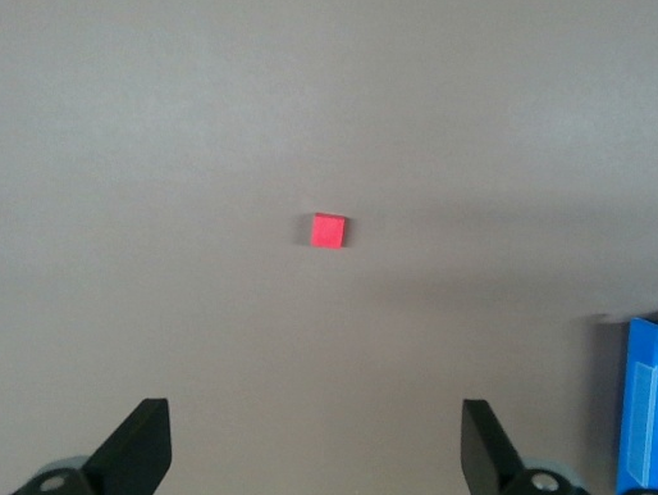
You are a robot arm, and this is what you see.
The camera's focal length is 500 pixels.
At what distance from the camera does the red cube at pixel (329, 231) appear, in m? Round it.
~0.57 metres
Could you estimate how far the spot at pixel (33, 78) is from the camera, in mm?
~567 millimetres
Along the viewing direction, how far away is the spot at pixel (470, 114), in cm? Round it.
~55 centimetres
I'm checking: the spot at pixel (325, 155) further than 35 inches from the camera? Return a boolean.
False
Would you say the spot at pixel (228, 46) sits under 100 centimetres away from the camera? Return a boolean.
True
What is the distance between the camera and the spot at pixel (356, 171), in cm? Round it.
~57 centimetres
